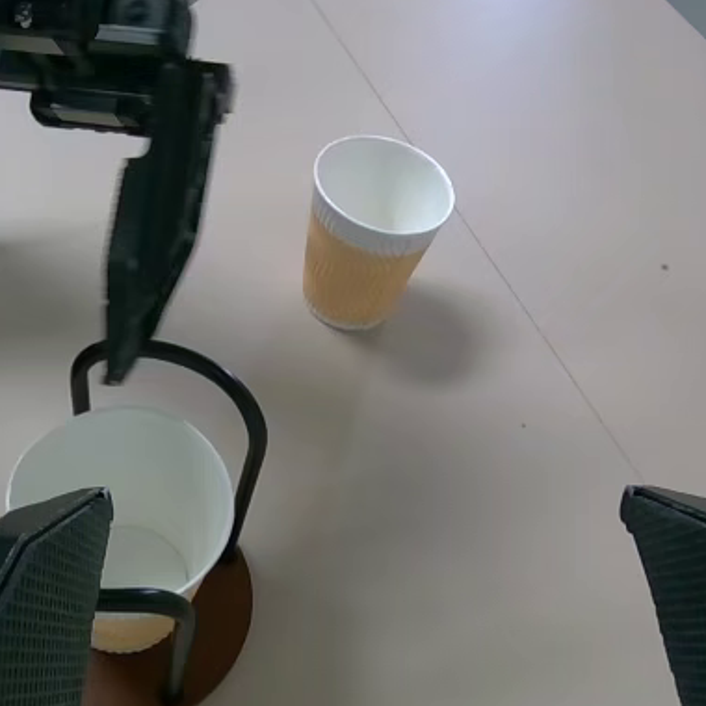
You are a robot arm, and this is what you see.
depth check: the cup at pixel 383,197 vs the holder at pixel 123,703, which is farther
The cup.
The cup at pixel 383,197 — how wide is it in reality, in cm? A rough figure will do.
6 centimetres.
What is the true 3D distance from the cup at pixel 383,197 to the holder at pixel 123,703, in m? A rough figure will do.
0.28 metres.
